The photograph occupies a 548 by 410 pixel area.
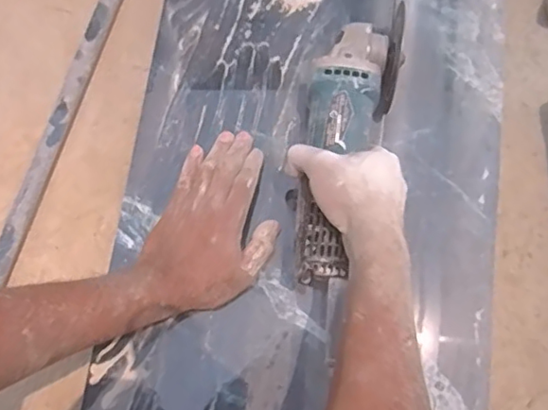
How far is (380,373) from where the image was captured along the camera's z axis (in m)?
0.368

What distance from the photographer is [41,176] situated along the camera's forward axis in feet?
2.287

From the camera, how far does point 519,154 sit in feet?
2.242

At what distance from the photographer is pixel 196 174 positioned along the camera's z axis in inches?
21.78

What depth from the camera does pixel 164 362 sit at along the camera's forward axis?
533 millimetres

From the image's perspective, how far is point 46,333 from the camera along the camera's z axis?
15.94 inches

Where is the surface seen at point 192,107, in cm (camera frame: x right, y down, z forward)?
(-8.2, -9.9, 59.4)

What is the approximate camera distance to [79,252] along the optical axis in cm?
67.8

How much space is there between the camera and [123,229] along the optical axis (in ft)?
1.846

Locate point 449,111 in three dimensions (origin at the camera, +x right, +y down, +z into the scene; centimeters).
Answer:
(17.5, -9.3, 58.5)

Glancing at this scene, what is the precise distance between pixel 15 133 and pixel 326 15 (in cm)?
39.6

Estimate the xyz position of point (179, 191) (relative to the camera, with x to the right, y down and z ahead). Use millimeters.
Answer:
(-89, -13, 556)

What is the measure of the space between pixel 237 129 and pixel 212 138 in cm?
2.6

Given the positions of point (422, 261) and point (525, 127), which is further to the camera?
point (525, 127)

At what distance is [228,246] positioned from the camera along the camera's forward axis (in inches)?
20.29

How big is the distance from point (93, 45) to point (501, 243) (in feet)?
1.773

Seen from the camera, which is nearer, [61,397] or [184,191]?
[184,191]

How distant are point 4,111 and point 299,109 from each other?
379mm

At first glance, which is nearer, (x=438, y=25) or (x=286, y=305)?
(x=286, y=305)

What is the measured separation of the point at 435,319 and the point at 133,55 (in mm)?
477

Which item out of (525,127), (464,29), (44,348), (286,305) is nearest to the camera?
(44,348)

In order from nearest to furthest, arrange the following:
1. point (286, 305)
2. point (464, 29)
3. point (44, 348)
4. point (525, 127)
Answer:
1. point (44, 348)
2. point (286, 305)
3. point (464, 29)
4. point (525, 127)

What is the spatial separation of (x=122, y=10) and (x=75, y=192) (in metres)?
0.238
